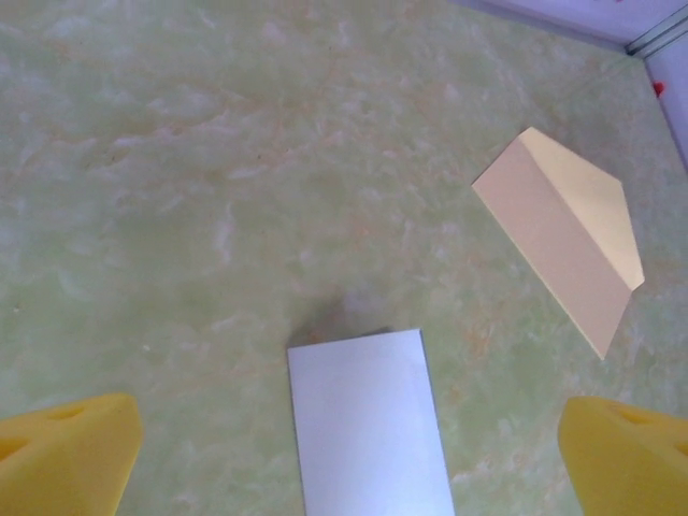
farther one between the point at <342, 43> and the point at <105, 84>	the point at <342, 43>
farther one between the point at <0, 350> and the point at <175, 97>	the point at <175, 97>
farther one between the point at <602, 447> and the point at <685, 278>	the point at <685, 278>
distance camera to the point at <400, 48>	15.8 in
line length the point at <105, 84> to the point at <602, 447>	12.0 in
